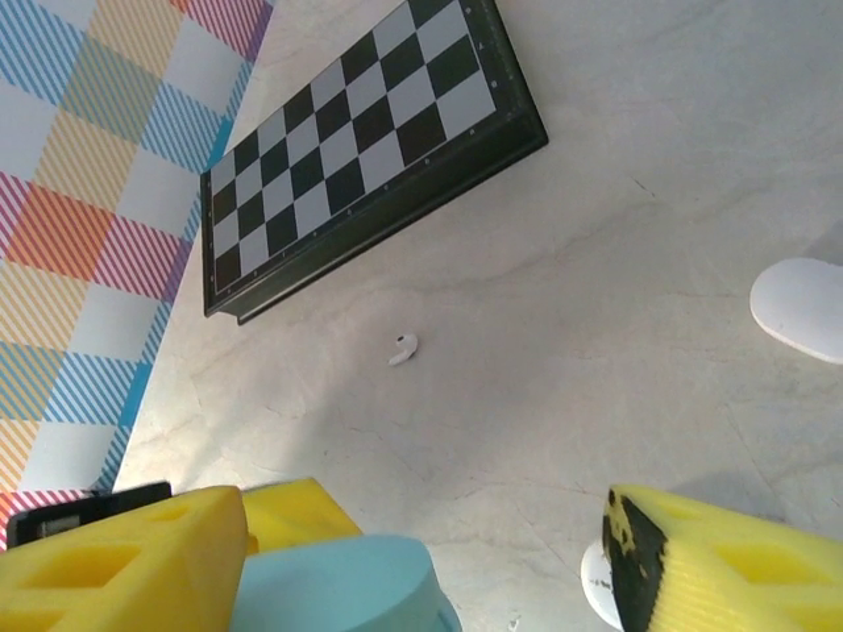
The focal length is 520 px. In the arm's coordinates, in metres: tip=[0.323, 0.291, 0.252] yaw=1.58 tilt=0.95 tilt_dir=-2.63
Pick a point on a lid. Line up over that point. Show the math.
Lid: at (345, 586)
Spot straight below the gripper: (668, 498)
Offset right in the image: about -0.013 m
Offset up in the image: about -0.013 m
Image right, in the arm's axes = (cos(yaw), sin(yaw)) = (cos(1.58), sin(1.58)) = (-0.009, 1.000)
Image up, in the arm's axes = (-sin(yaw), cos(yaw)) = (-1.000, -0.009)
Move = offset right * image right + offset up * image up = -0.013 * (-0.009, 1.000) + (-0.013) * (-1.000, -0.009) = (0.013, -0.013) m
New position = tip + move = (0.323, 0.291) + (0.013, -0.013) = (0.336, 0.278) m
Distance to move = sqrt(0.013^2 + (-0.013)^2) = 0.018 m
Lined up before moving (within 0.02 m)? 0.018 < 0.02, so yes
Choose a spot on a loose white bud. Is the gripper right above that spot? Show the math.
Loose white bud: at (405, 349)
Spot straight below the gripper: (668, 498)
Offset right in the image: about -0.169 m
Offset up in the image: about 0.110 m
Image right, in the arm's axes = (cos(yaw), sin(yaw)) = (cos(1.58), sin(1.58)) = (-0.009, 1.000)
Image up, in the arm's axes = (-sin(yaw), cos(yaw)) = (-1.000, -0.009)
Move = offset right * image right + offset up * image up = -0.169 * (-0.009, 1.000) + 0.110 * (-1.000, -0.009) = (-0.108, -0.170) m
New position = tip + move = (0.323, 0.291) + (-0.108, -0.170) = (0.215, 0.121) m
Distance to move = sqrt((-0.108)^2 + (-0.170)^2) = 0.201 m
Lined up (within 0.02 m)? 0.201 >= 0.02, so no
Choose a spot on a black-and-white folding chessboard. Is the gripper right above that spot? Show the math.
Black-and-white folding chessboard: at (369, 145)
Spot straight below the gripper: (668, 498)
Offset right in the image: about -0.176 m
Offset up in the image: about 0.276 m
Image right, in the arm's axes = (cos(yaw), sin(yaw)) = (cos(1.58), sin(1.58)) = (-0.009, 1.000)
Image up, in the arm's axes = (-sin(yaw), cos(yaw)) = (-1.000, -0.009)
Move = offset right * image right + offset up * image up = -0.176 * (-0.009, 1.000) + 0.276 * (-1.000, -0.009) = (-0.274, -0.178) m
New position = tip + move = (0.323, 0.291) + (-0.274, -0.178) = (0.049, 0.113) m
Distance to move = sqrt((-0.274)^2 + (-0.178)^2) = 0.327 m
Lined up (within 0.02 m)? 0.327 >= 0.02, so no
